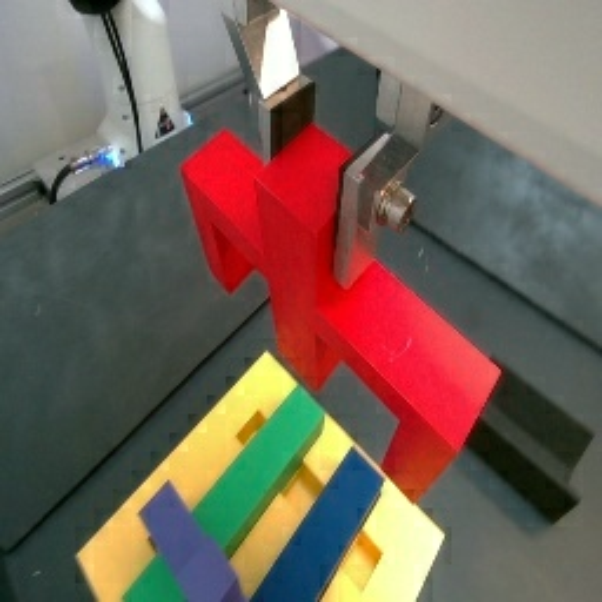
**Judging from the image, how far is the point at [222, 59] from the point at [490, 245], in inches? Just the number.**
30.0

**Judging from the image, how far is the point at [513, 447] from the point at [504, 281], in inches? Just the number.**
10.0

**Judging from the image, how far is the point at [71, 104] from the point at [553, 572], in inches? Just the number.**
40.5

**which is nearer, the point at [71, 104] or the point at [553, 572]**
point at [553, 572]

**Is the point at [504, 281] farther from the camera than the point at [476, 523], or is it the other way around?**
point at [504, 281]

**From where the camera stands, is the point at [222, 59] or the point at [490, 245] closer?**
point at [490, 245]

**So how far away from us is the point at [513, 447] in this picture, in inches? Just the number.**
15.1

